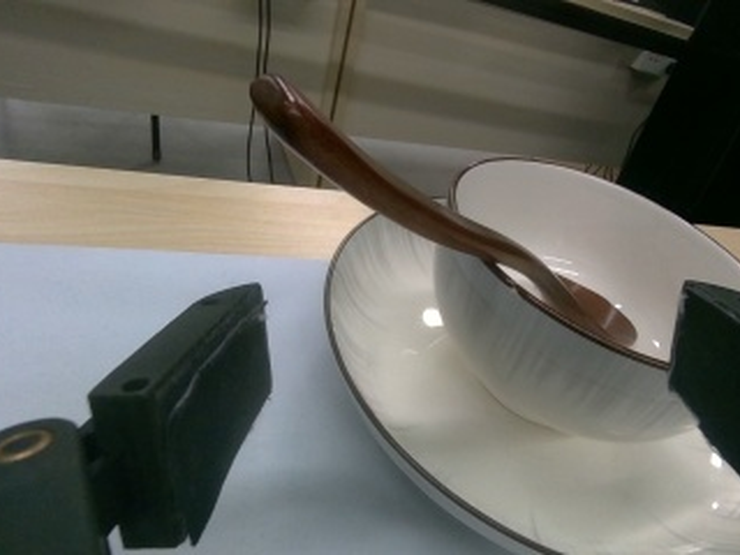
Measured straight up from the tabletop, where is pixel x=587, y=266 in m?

about 0.041 m

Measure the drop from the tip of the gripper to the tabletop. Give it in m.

about 0.072 m

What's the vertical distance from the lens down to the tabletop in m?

about 0.141 m

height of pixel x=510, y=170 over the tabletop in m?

about 0.068 m

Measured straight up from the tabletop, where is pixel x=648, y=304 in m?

about 0.042 m

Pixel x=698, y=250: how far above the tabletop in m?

about 0.067 m

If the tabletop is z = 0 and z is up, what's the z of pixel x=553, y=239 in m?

about 0.046 m

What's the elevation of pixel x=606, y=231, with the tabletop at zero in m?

about 0.056 m

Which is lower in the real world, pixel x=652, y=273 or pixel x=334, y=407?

pixel x=334, y=407

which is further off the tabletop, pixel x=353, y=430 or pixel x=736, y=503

pixel x=736, y=503

